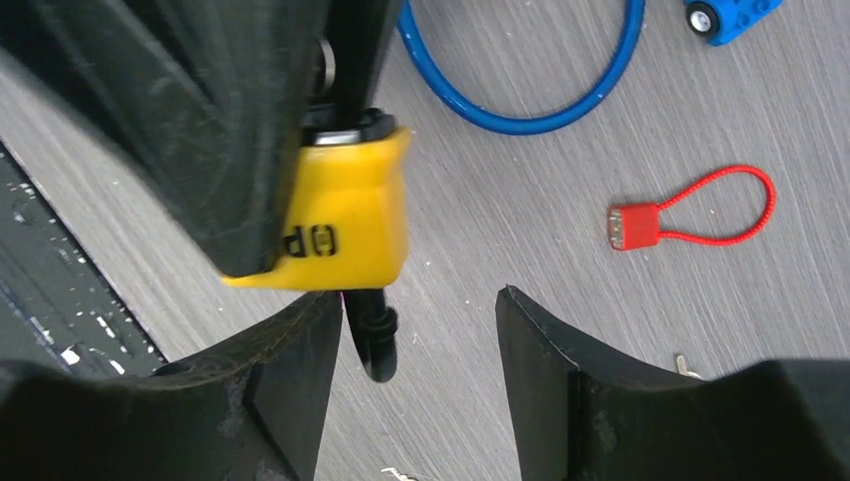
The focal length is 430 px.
the yellow padlock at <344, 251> horizontal offset from tool tip - left by 1.5 centimetres
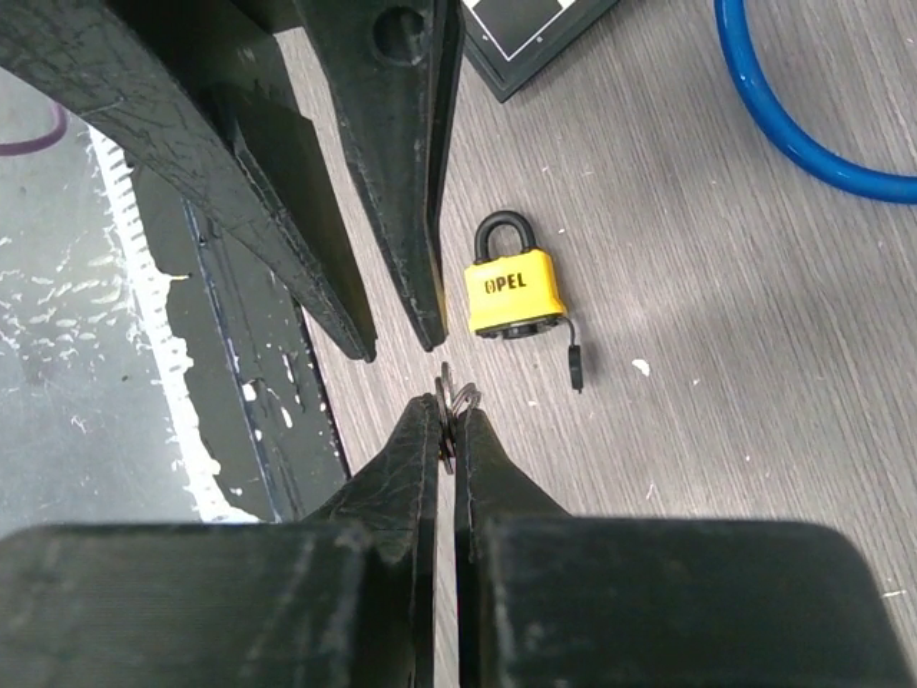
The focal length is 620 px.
the yellow padlock horizontal offset from tool tip - right by 2.9 centimetres
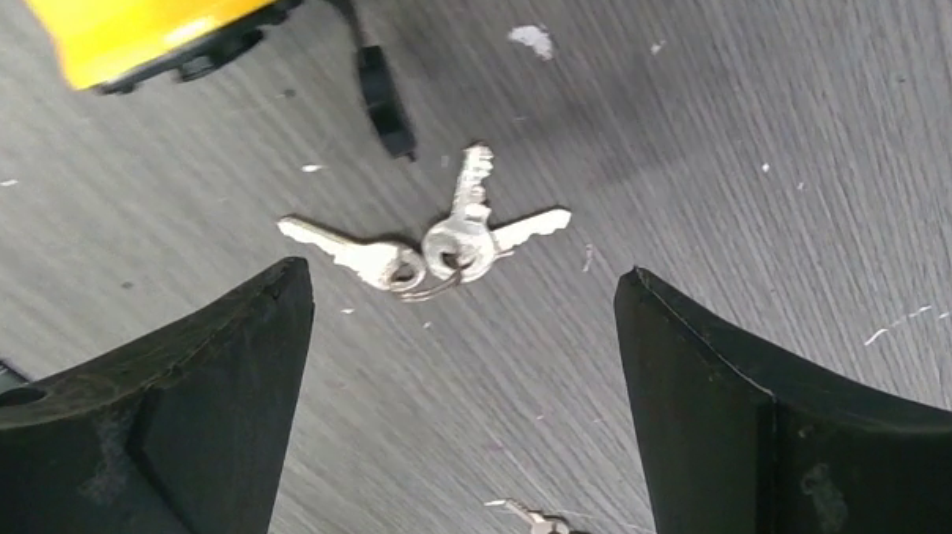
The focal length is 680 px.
the key at <386, 265> horizontal offset from tool tip - left by 2.1 centimetres
